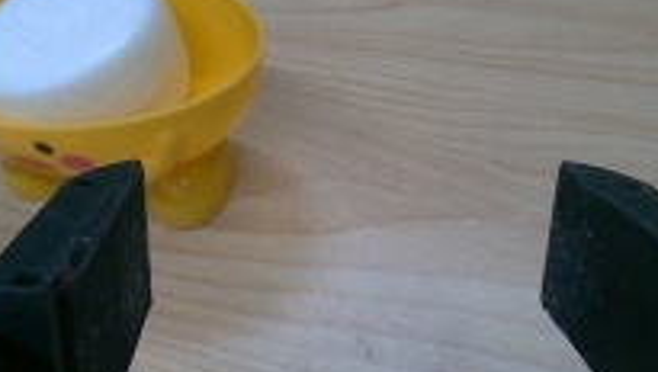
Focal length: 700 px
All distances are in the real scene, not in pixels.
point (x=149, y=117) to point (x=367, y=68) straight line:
10.8cm
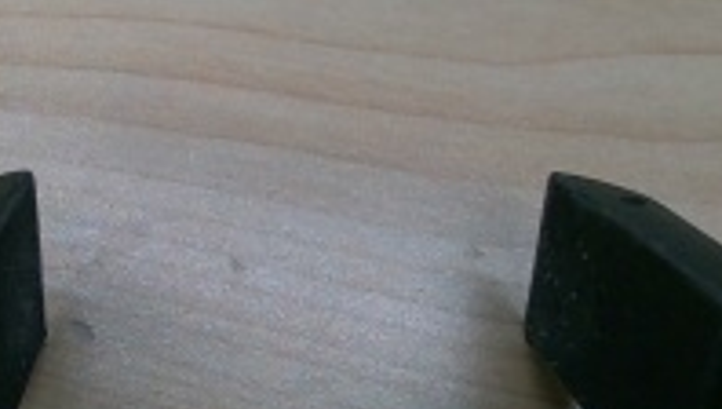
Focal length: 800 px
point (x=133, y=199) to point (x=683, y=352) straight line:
7.3cm
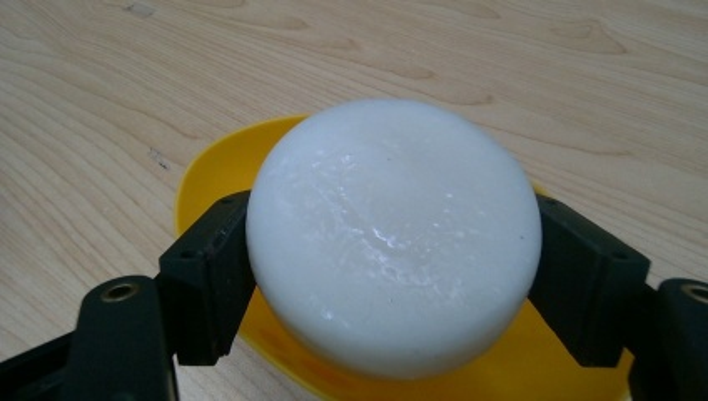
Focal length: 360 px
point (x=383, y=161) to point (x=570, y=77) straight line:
15.9cm
